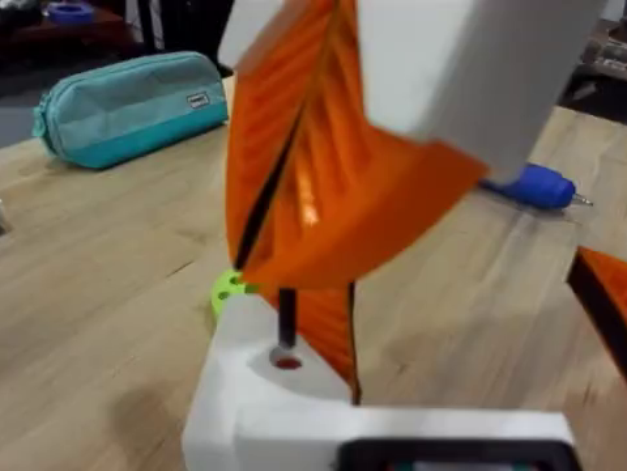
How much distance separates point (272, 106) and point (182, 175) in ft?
1.47

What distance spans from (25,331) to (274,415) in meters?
0.34

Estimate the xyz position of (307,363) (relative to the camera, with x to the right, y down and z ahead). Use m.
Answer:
(-0.001, 0.035, 0.130)

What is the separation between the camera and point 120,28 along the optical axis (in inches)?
76.42

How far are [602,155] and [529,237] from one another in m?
0.30

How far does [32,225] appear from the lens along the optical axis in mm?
475

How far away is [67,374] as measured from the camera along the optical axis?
341 millimetres

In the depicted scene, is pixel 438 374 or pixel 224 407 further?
pixel 438 374

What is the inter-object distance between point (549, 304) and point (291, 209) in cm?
37.9

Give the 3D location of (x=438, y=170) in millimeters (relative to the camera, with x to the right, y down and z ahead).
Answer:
(27, -14, 99)

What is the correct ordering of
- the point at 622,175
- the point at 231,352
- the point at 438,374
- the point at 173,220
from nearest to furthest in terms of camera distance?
the point at 231,352
the point at 438,374
the point at 173,220
the point at 622,175

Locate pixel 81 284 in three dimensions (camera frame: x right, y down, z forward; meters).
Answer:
(-0.193, 0.041, 0.414)

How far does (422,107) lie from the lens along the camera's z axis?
8.8 centimetres

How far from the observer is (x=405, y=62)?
0.09 metres

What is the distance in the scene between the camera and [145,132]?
23.25 inches

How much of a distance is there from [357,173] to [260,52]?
0.204 feet

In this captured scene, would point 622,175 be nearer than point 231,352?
No

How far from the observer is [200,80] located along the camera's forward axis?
2.077 ft

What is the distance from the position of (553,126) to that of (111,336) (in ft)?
2.41

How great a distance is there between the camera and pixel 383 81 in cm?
9.4

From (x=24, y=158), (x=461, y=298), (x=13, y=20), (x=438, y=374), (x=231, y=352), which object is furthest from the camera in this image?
(x=13, y=20)

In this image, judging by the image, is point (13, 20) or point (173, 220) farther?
point (13, 20)

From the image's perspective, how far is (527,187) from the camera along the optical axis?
1.789ft
